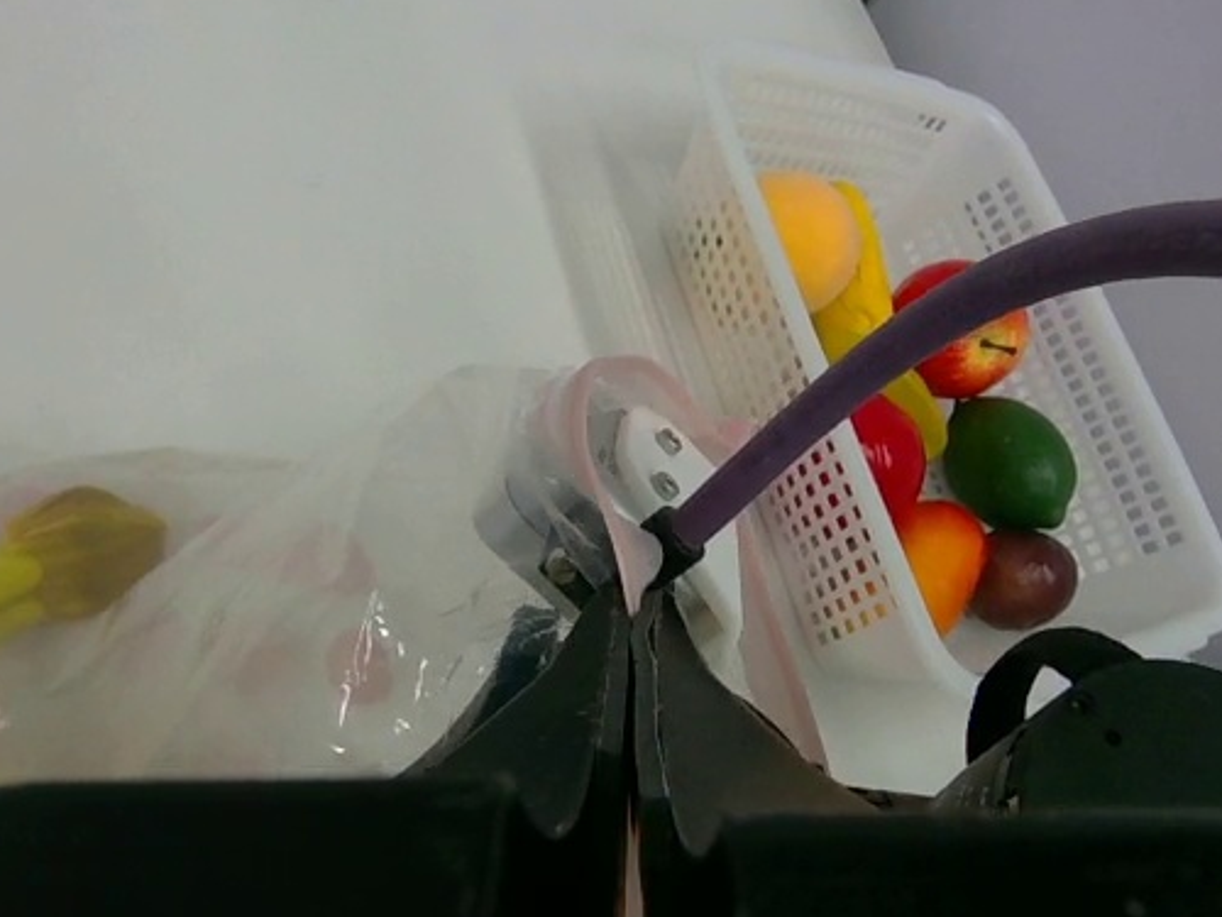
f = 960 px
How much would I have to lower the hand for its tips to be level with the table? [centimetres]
To bring its tips level with the table, the hand must descend 23.4 cm.
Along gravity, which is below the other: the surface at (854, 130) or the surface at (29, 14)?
Of the surface at (854, 130) and the surface at (29, 14), the surface at (29, 14) is lower.
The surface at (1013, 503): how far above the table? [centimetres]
Measured up from the table, the surface at (1013, 503) is at 4.9 cm.
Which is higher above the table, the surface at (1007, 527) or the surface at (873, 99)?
The one that's higher is the surface at (873, 99).
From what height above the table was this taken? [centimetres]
The camera is 35.7 cm above the table.
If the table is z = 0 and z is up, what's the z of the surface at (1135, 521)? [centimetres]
Measured up from the table, the surface at (1135, 521) is at 7.2 cm.
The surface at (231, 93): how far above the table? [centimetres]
Measured up from the table, the surface at (231, 93) is at 0.0 cm.
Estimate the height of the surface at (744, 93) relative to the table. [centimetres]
The surface at (744, 93) is 8.5 cm above the table.
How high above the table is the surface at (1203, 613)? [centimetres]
Relative to the table, the height of the surface at (1203, 613) is 10.1 cm.
